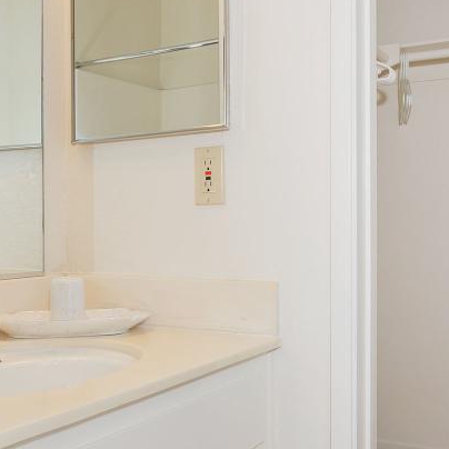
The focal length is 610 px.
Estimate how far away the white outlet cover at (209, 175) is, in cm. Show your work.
Edges: (208, 146), (209, 205)
Actual size ~ 13.8 cm
Size in pixels = sqrt((209 - 208)**2 + (205 - 146)**2) = 59 px
Depth = focal length * actual size / size in pixels = 610 * 13.8 / 59 = 142.7 cm
